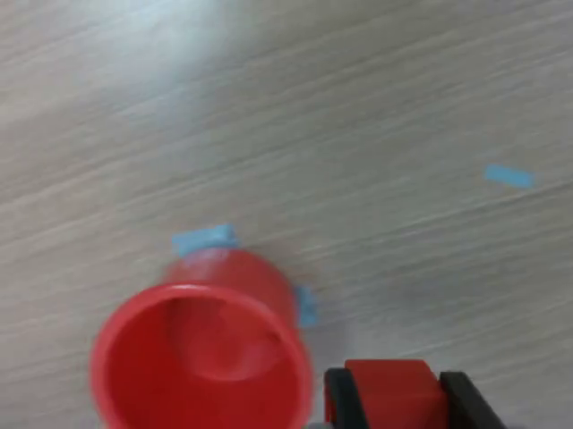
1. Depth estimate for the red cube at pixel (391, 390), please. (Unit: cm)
That's 15.0 centimetres.
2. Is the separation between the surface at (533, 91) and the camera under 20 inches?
yes
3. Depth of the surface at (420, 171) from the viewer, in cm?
It's 27.7 centimetres away.
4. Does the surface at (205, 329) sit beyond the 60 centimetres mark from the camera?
no
